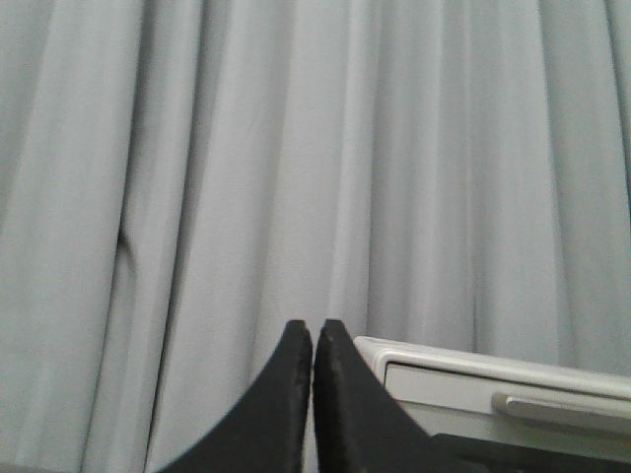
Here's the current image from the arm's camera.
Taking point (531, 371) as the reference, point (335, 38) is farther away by 35 centimeters.
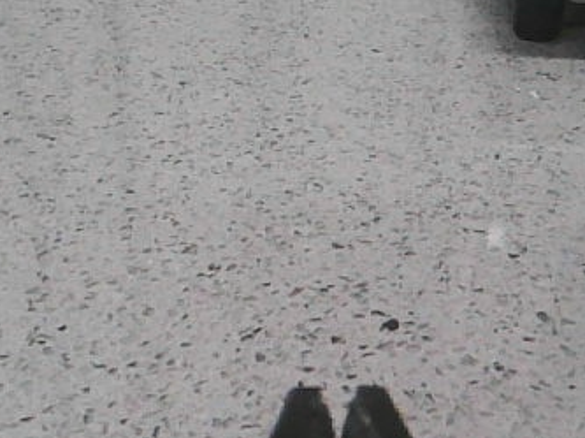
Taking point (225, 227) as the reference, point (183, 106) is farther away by 5 centimeters.
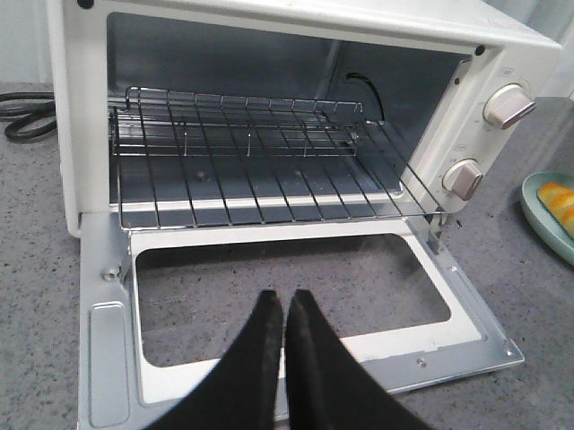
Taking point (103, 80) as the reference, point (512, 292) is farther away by 16 centimeters.
